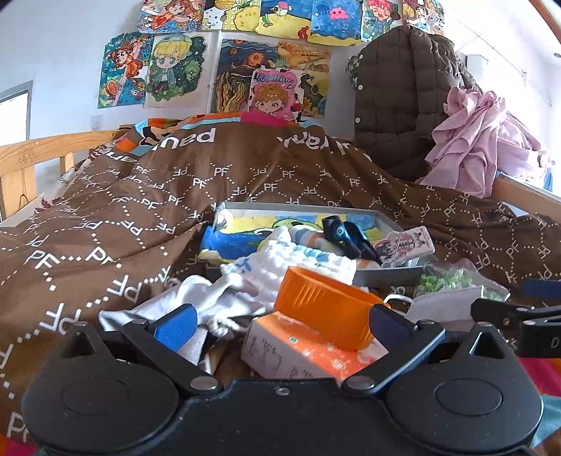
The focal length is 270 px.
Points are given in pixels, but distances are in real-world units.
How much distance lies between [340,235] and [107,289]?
28.5 cm

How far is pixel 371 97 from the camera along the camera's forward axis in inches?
34.65

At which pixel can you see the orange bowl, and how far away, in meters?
(325, 310), 0.215 meters

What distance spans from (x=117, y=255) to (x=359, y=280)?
12.10 inches

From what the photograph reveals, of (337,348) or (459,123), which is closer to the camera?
(337,348)

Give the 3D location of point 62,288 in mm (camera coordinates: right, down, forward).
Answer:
(-188, 49, 168)

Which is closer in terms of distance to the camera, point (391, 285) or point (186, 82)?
point (391, 285)

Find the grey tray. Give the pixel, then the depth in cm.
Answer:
(382, 276), 34.3 cm

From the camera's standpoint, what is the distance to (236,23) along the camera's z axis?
0.936 m

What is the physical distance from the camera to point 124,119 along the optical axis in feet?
3.251

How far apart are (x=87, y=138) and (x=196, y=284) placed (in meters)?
0.731

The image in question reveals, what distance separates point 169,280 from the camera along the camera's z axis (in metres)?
0.299

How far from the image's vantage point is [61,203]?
0.385 m

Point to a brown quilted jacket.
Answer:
(401, 103)

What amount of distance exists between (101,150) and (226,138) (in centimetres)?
39.2

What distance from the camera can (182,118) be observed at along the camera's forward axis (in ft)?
3.461

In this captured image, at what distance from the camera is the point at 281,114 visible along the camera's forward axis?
3.731 feet

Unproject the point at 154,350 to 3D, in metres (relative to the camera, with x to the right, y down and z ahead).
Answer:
(-0.040, 0.038, 0.071)

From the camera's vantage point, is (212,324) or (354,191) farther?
(354,191)

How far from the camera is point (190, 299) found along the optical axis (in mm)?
198
